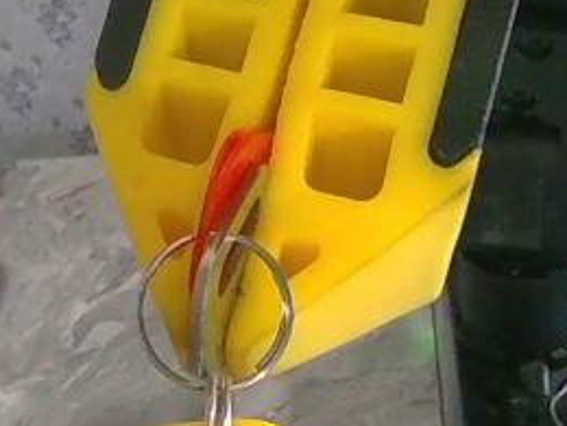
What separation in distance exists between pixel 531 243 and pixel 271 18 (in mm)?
310

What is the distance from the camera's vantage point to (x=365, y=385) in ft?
1.566

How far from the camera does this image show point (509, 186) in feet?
1.286

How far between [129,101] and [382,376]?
391mm

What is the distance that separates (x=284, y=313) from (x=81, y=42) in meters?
0.706

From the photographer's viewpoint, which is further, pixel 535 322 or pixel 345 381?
pixel 345 381

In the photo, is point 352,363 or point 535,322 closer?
point 535,322

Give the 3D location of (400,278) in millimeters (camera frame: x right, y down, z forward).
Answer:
(15, 8, 114)

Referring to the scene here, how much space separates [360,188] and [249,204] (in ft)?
0.059

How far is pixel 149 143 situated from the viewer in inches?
4.46

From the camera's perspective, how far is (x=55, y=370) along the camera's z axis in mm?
511

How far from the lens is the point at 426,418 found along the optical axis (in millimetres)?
454

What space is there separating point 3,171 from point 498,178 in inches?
18.78

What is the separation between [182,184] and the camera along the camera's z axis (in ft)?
0.360

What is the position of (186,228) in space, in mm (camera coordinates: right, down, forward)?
(-12, 2, 109)

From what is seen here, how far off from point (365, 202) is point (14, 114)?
0.764m

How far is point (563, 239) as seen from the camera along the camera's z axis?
1.296ft

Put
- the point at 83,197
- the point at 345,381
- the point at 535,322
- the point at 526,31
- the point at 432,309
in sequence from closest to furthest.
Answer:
the point at 526,31
the point at 535,322
the point at 345,381
the point at 432,309
the point at 83,197

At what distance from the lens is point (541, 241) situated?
39.7cm

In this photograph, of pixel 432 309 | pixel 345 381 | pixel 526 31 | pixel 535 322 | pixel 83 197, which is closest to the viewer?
pixel 526 31

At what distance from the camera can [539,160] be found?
385mm

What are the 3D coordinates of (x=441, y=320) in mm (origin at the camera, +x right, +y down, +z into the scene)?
(90, 61, 511)

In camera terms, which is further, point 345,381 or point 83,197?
point 83,197
